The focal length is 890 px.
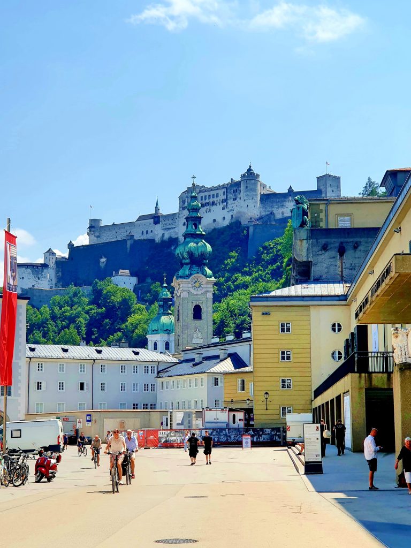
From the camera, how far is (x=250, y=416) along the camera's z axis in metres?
69.6

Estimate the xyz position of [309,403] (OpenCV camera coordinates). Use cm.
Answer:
(604, 753, 5197)

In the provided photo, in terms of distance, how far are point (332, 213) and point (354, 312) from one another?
17.3m

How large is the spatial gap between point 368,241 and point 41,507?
43.0 m

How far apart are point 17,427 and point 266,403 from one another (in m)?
16.1

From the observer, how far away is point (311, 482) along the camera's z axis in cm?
2248

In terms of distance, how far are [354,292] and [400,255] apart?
93.7 feet

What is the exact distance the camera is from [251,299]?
52750 mm

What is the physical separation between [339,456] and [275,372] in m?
21.5

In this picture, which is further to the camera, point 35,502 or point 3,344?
point 3,344

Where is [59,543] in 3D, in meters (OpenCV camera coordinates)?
(-1.99, 3.67, 12.15)

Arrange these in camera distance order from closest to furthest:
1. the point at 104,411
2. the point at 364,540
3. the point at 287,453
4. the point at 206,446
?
the point at 364,540 < the point at 206,446 < the point at 287,453 < the point at 104,411

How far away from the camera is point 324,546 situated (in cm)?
1167

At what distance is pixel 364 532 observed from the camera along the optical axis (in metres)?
12.9

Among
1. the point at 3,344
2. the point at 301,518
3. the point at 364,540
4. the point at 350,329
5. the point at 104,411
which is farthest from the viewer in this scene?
the point at 104,411

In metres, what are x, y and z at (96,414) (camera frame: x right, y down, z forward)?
(-8.55, 11.03, 70.00)

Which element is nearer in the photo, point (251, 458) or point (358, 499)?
point (358, 499)

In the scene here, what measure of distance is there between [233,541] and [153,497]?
25.6ft

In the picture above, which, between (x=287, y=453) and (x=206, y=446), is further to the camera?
(x=287, y=453)

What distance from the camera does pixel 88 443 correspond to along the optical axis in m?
64.4

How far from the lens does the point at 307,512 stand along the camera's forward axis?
15.6 metres

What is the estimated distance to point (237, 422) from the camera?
58344mm

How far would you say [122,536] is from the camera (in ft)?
41.9
